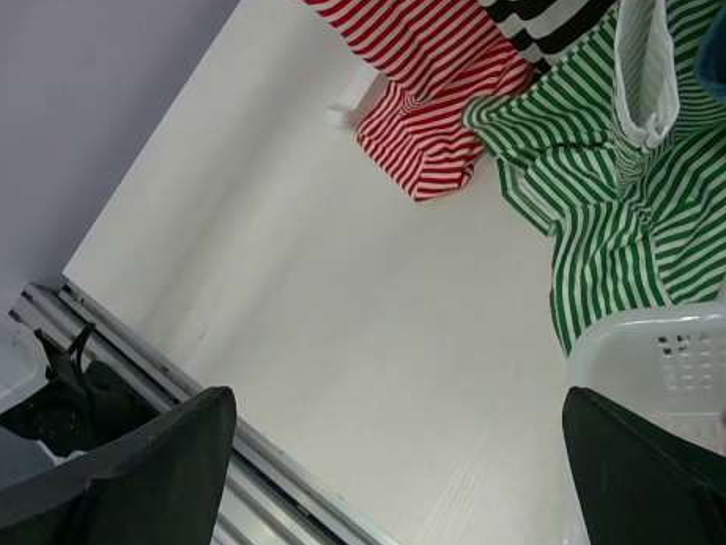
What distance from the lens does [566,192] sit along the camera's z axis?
19.21 inches

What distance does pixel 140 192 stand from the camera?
80.7 cm

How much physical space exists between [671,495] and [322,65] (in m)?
0.707

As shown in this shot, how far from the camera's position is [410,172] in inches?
23.33

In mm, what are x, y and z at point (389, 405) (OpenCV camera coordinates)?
(23, 113, 516)

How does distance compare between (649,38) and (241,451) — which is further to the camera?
(241,451)

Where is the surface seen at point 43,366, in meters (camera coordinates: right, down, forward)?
(-0.264, 0.078, 0.522)

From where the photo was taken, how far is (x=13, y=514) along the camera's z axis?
74 millimetres

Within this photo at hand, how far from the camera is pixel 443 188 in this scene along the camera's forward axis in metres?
0.567

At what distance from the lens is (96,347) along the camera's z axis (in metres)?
0.736

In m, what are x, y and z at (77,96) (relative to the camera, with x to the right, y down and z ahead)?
(-0.354, -0.217, 0.807)

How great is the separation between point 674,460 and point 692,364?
12.05 inches

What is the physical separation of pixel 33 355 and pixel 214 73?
0.460m

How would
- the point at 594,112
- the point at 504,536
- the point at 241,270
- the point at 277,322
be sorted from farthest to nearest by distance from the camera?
the point at 241,270 → the point at 277,322 → the point at 594,112 → the point at 504,536

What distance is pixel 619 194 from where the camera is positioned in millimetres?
460

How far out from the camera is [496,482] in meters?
0.446

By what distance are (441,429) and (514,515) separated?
88mm

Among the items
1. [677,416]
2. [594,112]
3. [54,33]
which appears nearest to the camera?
[677,416]

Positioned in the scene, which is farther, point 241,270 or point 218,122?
point 218,122

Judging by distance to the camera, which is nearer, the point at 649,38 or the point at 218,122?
the point at 649,38

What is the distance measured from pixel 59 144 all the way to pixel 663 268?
72.5 cm

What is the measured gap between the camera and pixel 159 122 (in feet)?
2.914

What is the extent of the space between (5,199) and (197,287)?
29.6cm
